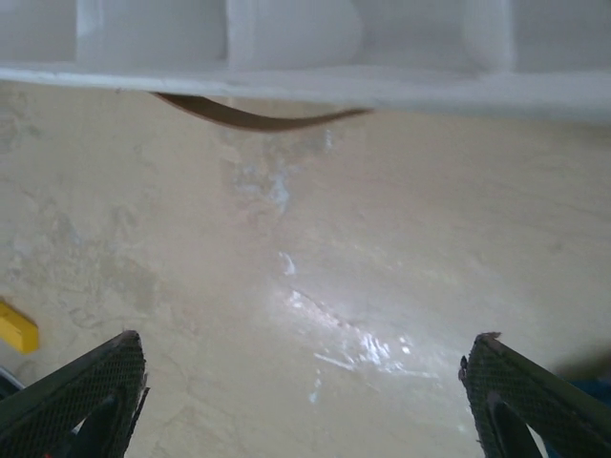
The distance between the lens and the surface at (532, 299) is 17.0 centimetres.
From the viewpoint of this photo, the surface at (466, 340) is 18.8 centimetres away.
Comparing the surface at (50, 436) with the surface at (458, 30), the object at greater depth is the surface at (458, 30).
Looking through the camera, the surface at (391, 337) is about 20.7 centimetres away.
